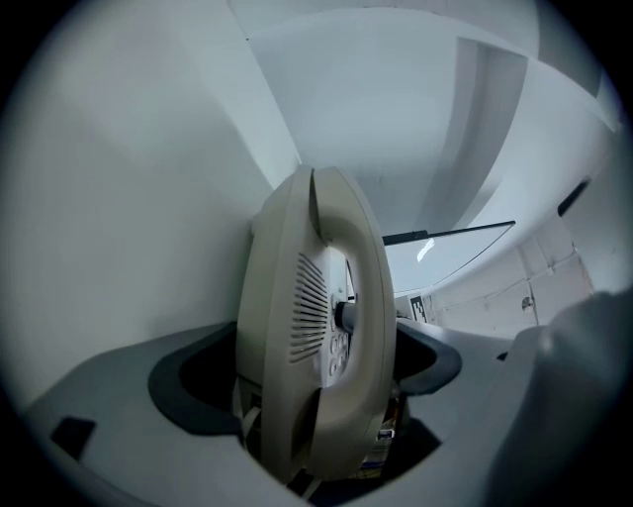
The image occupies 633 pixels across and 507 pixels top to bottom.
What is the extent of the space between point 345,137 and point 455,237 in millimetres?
599

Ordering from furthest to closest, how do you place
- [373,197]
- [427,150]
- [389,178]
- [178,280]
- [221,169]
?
1. [373,197]
2. [389,178]
3. [427,150]
4. [221,169]
5. [178,280]

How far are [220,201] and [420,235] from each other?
61.1 cm

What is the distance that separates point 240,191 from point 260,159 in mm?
72

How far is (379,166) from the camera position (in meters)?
0.56

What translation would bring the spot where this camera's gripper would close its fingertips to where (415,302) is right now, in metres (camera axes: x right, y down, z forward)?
(0.140, 0.024, 0.082)

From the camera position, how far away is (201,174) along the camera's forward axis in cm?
8.9

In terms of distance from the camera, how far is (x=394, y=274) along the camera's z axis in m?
0.86

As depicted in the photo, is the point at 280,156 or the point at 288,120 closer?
the point at 280,156

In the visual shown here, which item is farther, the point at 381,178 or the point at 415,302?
the point at 381,178

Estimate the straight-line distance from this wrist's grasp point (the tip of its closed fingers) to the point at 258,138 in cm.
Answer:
23.3

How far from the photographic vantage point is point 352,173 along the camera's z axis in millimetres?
597

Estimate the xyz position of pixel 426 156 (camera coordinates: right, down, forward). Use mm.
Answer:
(468, -395, 485)

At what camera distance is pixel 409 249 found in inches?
22.49

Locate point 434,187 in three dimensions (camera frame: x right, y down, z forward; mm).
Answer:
(612, -324, 620)

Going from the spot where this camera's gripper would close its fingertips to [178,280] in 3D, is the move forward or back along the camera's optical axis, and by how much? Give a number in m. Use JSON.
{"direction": "back", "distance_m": 0.041}

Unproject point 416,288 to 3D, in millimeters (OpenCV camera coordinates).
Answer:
(1006, 380, 1304)

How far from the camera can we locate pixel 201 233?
0.291ft

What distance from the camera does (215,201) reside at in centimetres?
10.3

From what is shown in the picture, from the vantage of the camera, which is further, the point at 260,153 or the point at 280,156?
the point at 280,156

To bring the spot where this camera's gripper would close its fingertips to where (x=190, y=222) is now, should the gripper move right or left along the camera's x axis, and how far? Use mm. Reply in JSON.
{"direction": "left", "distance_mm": 90}

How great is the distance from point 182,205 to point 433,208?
3.497 feet

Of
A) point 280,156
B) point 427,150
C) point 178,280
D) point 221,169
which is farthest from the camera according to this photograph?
point 427,150

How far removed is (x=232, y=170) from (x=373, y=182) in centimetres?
65.9

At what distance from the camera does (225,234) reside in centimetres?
11.0

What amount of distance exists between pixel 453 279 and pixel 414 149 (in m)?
2.74

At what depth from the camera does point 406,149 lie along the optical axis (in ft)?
1.55
